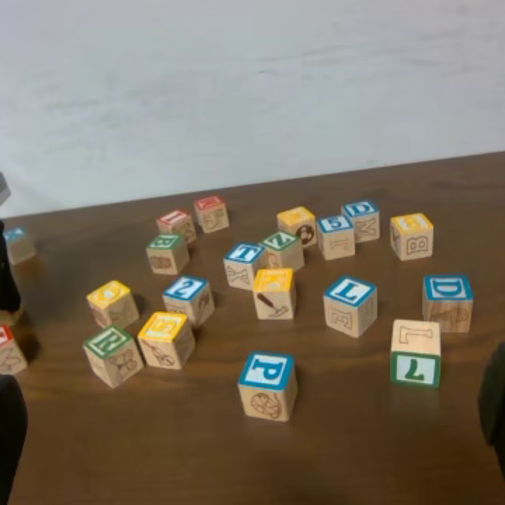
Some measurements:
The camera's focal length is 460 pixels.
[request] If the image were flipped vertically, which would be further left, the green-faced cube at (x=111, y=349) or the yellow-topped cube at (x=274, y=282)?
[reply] The green-faced cube.
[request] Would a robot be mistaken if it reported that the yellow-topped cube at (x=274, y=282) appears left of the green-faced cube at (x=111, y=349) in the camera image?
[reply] Yes.
